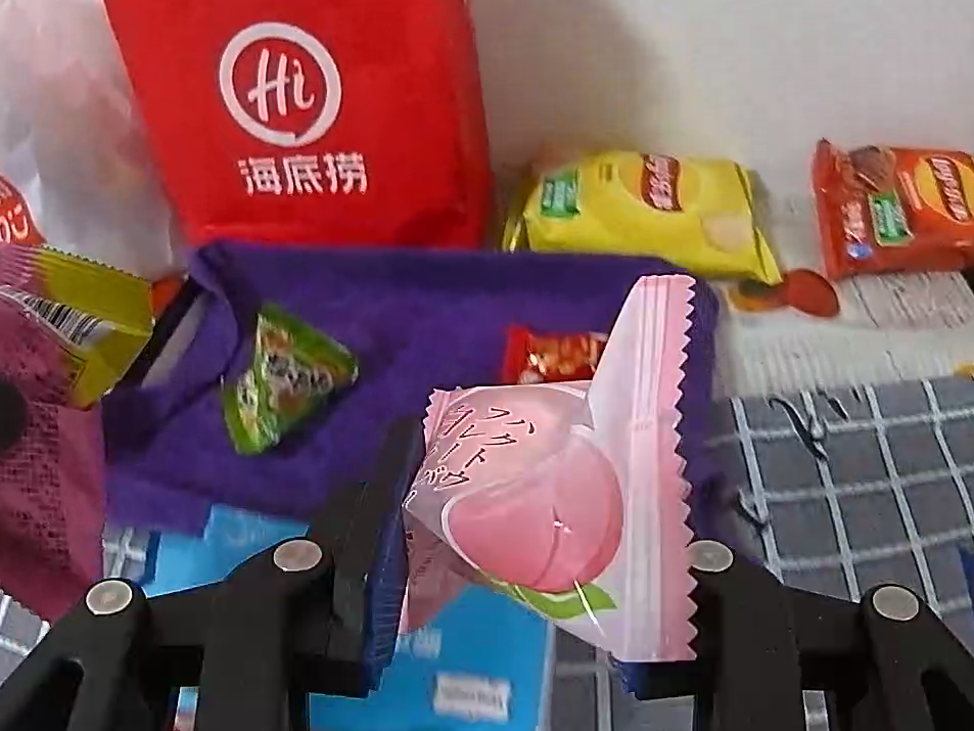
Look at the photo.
To centre the yellow crisp bag at (686, 211) in the shot, which way should the camera pan, right or left?

right

If this photo were flipped top to bottom, which half would the orange crisp bag at (896, 211) appear in, right or left?

right

